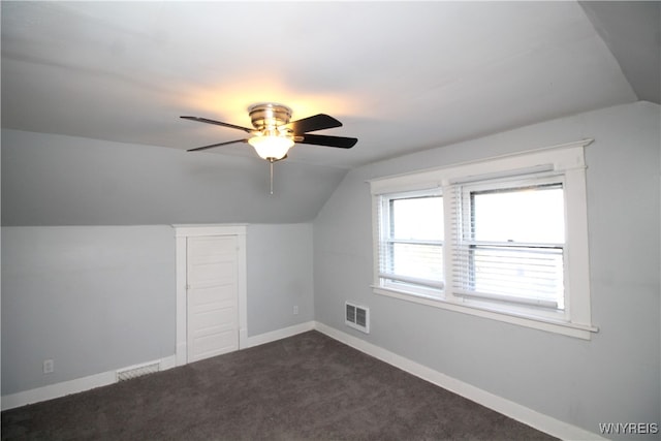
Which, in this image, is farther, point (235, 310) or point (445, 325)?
point (235, 310)

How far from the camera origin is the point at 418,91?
1.81 meters

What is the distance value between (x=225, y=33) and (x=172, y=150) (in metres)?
2.04

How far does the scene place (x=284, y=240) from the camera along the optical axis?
15.4ft

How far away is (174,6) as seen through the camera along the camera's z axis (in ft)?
3.50

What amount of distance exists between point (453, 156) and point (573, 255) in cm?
127

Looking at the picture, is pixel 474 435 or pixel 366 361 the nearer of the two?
pixel 474 435

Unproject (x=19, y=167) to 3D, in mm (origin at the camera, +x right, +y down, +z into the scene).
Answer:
(-2482, -420, 2541)

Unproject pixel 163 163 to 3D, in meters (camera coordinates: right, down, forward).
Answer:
(-1.59, -0.54, 3.04)

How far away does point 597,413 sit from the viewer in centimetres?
221

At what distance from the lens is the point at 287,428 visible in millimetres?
2580

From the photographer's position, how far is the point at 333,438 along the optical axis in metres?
2.44

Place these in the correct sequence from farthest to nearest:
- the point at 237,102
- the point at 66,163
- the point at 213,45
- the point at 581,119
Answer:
the point at 66,163
the point at 581,119
the point at 237,102
the point at 213,45

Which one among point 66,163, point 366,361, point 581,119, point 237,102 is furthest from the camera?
point 366,361

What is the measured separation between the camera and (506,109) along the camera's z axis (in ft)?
7.05

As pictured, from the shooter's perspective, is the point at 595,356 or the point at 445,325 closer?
the point at 595,356

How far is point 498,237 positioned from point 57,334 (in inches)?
169

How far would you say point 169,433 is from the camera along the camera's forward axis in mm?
2537

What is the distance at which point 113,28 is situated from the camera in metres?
1.18

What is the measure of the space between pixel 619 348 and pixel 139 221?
14.3ft

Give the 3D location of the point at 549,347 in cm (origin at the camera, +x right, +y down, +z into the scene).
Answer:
(167, 97, 243)

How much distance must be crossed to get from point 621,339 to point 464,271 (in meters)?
1.15

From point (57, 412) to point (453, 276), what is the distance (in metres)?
3.80
